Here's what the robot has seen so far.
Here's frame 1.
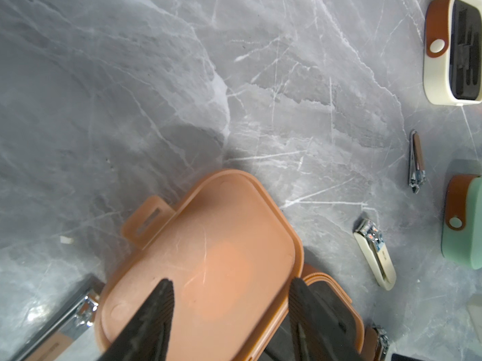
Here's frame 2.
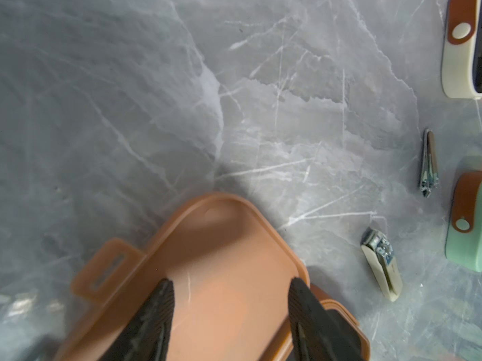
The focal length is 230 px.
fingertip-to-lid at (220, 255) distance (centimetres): 2.5
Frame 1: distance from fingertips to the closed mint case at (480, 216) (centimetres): 34.8
